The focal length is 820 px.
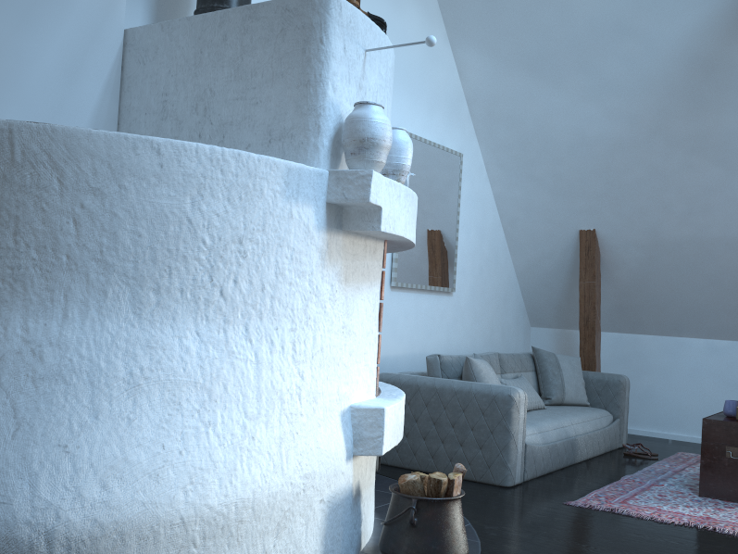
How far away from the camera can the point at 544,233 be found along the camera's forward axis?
758 cm

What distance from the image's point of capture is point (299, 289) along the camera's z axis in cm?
313

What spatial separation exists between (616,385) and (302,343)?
14.5 feet

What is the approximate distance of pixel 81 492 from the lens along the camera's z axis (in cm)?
235

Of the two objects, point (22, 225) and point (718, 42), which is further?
point (718, 42)

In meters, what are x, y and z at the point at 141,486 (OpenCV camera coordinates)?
(-0.68, 0.62, 2.46)

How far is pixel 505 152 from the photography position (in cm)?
723

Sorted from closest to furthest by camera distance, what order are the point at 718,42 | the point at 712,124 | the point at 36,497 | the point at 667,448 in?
1. the point at 36,497
2. the point at 718,42
3. the point at 712,124
4. the point at 667,448

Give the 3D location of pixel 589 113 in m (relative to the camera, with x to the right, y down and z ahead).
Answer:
(1.78, -1.32, 6.61)

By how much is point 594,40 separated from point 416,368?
2.88 m

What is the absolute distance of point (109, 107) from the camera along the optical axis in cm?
386

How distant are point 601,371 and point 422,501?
16.6 ft

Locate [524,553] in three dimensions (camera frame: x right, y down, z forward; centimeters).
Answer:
(70, 124, 367)

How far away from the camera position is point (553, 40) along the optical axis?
20.9ft

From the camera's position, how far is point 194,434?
266cm

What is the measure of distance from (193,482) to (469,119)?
17.0 ft

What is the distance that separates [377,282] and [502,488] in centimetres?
201

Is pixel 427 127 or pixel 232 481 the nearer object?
pixel 232 481

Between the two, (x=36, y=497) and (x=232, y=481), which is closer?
(x=36, y=497)

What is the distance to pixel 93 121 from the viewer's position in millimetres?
3790

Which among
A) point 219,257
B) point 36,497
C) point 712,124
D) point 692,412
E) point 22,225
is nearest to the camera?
point 36,497

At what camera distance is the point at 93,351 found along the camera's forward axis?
8.57 feet

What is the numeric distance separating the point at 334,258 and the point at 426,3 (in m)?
3.87
